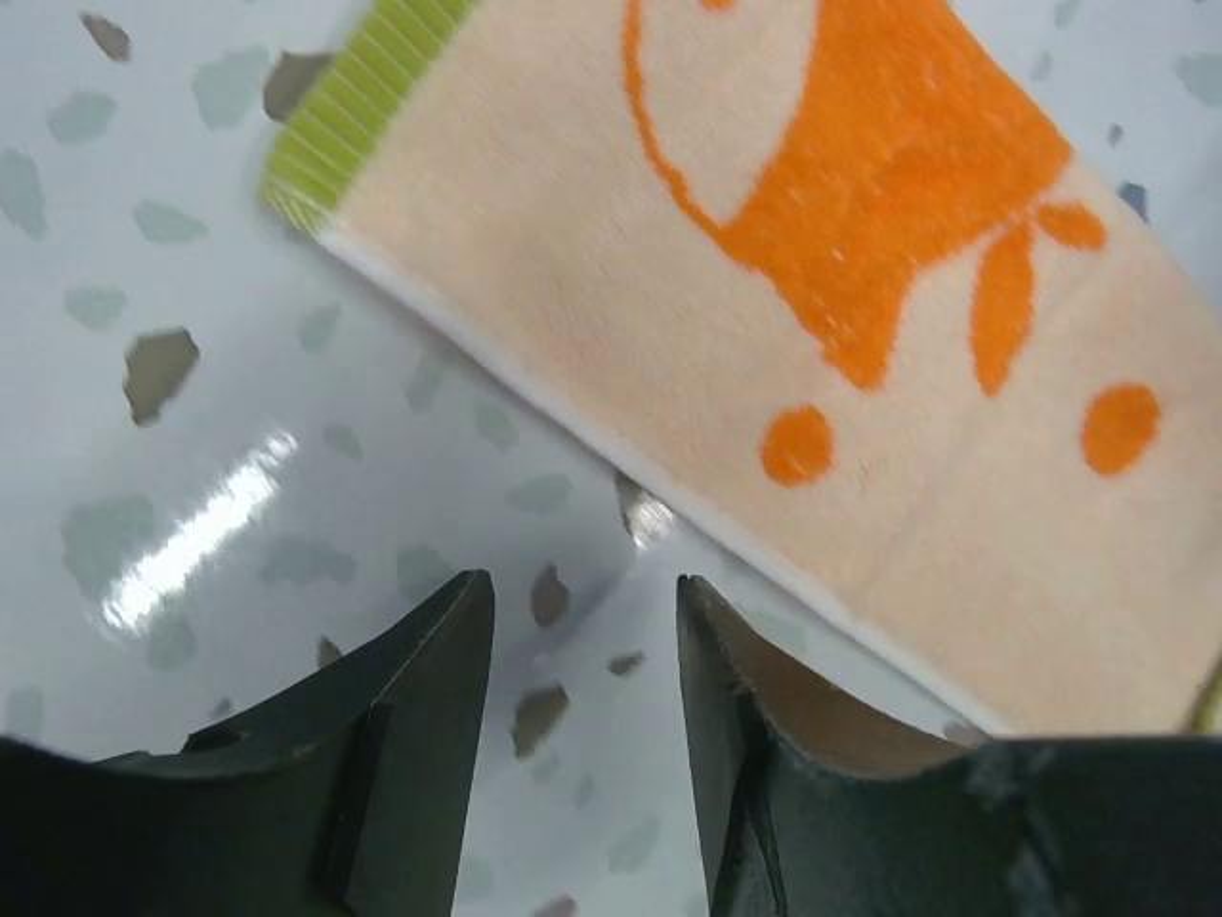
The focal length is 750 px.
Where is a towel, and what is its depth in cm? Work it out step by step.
Location: (774, 243)
Opposite edges: (674, 507), (999, 67)
Size in pixels = sqrt((999 - 674)^2 + (507 - 67)^2) = 547 px
True size ≈ 12.7 cm
Distance from the camera = focal length * true size / size in pixels = 750 * 12.7 / 547 = 17.4 cm
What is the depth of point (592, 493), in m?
0.167
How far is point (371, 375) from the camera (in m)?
0.150
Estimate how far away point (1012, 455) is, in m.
0.190
